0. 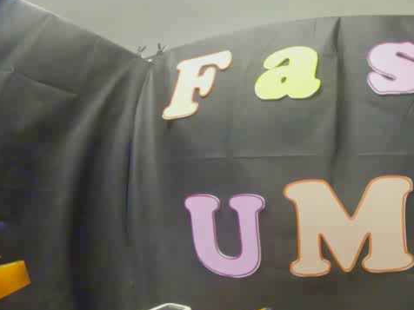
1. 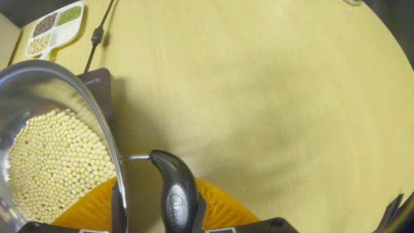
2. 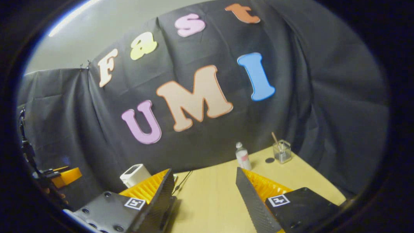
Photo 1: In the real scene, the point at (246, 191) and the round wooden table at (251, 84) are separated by 16.4 centimeters, point to point.
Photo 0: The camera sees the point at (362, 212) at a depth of 69.2 centimeters.
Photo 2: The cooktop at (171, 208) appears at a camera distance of 35.8 centimeters.
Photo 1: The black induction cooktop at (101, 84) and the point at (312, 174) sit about 31.5 centimeters from each other.
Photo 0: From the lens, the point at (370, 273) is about 63.4 centimeters away.
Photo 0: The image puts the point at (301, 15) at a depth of 208.0 centimeters.
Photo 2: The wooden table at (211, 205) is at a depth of 38.5 centimeters.
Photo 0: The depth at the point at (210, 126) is 102.9 centimeters.
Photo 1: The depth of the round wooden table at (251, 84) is 28.5 centimeters.
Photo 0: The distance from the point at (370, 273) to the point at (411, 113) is 59.4 centimeters.
